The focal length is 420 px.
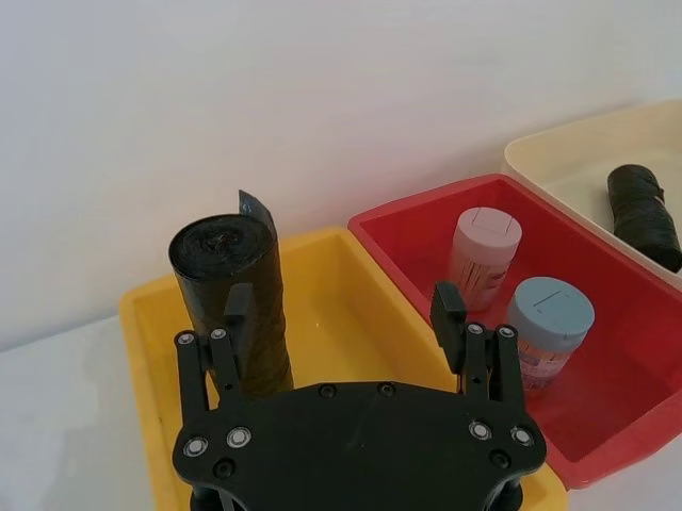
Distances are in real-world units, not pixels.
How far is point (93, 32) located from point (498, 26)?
0.335 metres

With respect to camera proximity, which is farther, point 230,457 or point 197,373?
point 197,373

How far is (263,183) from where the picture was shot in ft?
1.203

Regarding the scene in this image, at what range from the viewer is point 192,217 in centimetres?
35.4

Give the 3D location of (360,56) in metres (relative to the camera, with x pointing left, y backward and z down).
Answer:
(-0.017, -0.337, -0.162)

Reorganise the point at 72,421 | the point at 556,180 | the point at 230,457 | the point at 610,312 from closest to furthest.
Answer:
1. the point at 230,457
2. the point at 72,421
3. the point at 610,312
4. the point at 556,180

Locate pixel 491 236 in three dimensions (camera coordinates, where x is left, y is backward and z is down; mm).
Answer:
(-121, -335, -16)

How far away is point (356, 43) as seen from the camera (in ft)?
1.079

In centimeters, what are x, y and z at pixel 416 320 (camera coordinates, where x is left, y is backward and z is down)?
(-5.3, -29.3, 4.5)

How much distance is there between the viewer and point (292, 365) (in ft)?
1.128

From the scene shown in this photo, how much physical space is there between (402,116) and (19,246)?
0.332m

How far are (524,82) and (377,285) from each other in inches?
11.66

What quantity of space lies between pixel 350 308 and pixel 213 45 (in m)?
0.235

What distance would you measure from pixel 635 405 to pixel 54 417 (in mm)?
442

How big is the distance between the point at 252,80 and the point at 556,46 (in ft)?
1.092

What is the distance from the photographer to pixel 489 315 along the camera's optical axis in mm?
392

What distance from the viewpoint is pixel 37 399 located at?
0.317m

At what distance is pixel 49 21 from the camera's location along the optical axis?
0.754 feet

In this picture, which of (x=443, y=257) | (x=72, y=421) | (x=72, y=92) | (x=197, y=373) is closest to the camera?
(x=197, y=373)

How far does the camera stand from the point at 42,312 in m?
0.345

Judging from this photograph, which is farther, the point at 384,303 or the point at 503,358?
the point at 384,303

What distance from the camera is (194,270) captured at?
181 millimetres

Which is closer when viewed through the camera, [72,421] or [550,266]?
[72,421]
